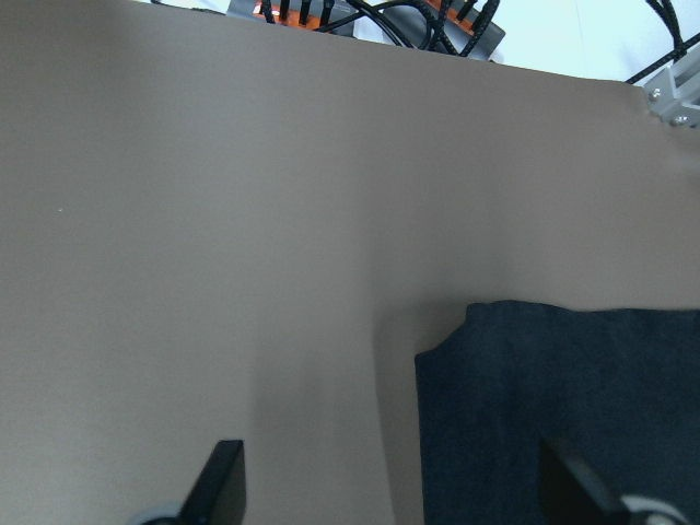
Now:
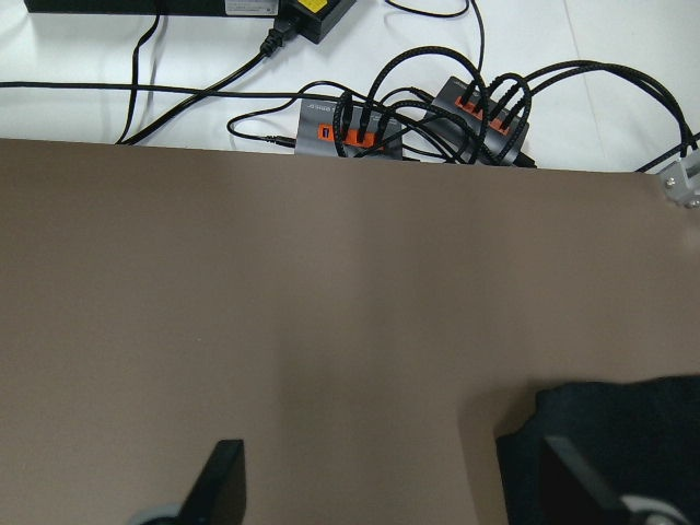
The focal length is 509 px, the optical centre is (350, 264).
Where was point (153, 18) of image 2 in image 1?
out of view
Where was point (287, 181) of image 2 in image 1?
[197, 41]
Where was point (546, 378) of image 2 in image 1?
[484, 294]
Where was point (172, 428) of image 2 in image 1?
[10, 302]
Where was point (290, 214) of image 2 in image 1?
[196, 79]
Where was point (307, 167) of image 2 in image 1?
[224, 30]
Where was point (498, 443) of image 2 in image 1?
[415, 359]
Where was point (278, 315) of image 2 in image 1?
[164, 189]
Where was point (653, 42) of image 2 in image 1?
out of view
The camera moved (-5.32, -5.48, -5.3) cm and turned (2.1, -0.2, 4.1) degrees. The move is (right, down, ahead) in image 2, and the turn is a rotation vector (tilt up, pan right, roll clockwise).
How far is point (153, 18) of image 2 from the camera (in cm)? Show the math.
Match in image 1: out of view, so can't triangulate
Depth by eye ≈ 46.0 cm
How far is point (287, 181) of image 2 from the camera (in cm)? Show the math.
Match in image 1: (197, 41)
Lens distortion: small
With the camera's turn undone = (197, 41) rotated by (-2.1, 0.2, -4.1) degrees = (187, 74)
Disparity in y = 74 − 181 = -107 px
Pixels from centre = 74 − 264 = -190 px
Depth = (focal length × move down − pixels from centre × move ahead) / disparity = (509 × (-5.48) − (-190) × (-5.3)) / (-107) = (-2789.32 − 1007) / (-107) = -3796.32 / (-107) = 35.5 cm
